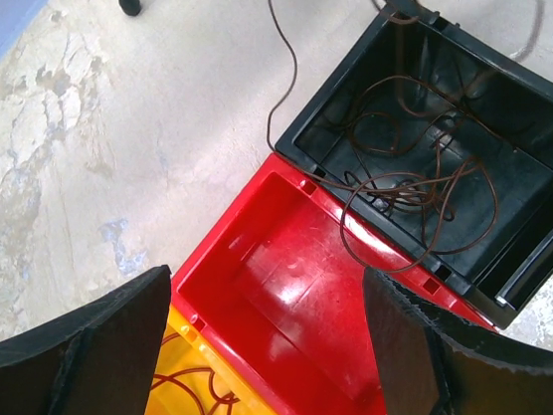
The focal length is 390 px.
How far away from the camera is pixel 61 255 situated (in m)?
0.384

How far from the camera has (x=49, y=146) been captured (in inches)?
15.76

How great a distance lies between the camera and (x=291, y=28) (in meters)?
0.332

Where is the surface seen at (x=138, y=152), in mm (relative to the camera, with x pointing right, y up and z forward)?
(-129, 51, 367)

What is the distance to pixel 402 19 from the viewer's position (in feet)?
0.759

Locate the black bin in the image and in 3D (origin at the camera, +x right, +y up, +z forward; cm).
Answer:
(528,136), at (16.5, 4.6, 24.8)

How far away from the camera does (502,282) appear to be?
23.1 cm

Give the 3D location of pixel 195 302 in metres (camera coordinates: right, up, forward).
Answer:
(-0.053, -0.062, 0.256)

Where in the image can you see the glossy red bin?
(291, 297)

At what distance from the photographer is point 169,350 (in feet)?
1.015

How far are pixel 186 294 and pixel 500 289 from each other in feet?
0.641

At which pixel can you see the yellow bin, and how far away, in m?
(202, 351), 0.245 m

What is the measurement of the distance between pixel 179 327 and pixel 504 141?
0.260m

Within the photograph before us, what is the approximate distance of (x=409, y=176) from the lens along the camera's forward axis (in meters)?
0.291

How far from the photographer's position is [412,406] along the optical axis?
9.2 centimetres

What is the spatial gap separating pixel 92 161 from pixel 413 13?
313 mm

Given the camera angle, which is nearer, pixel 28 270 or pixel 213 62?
pixel 213 62

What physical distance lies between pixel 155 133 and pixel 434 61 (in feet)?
0.805

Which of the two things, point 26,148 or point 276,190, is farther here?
point 26,148

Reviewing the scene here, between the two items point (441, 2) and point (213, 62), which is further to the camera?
point (213, 62)
